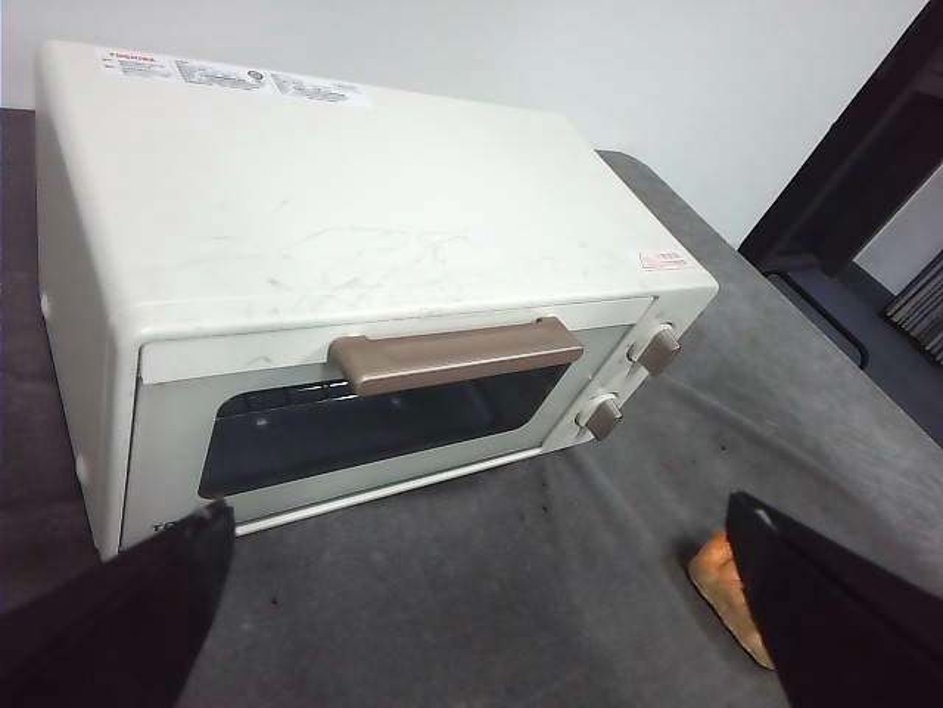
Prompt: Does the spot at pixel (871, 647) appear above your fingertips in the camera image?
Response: No.

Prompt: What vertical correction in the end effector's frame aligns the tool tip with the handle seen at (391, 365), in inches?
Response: Down by 1.3 inches.

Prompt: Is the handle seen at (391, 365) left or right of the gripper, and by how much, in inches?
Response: Left by 1.6 inches.

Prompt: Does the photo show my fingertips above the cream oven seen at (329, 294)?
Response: No.

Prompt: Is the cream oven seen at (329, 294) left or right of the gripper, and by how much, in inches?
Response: Left by 2.6 inches.

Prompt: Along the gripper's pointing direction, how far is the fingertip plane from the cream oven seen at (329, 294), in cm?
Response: 17.1 centimeters.

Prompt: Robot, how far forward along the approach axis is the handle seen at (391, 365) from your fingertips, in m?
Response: 0.163 meters.

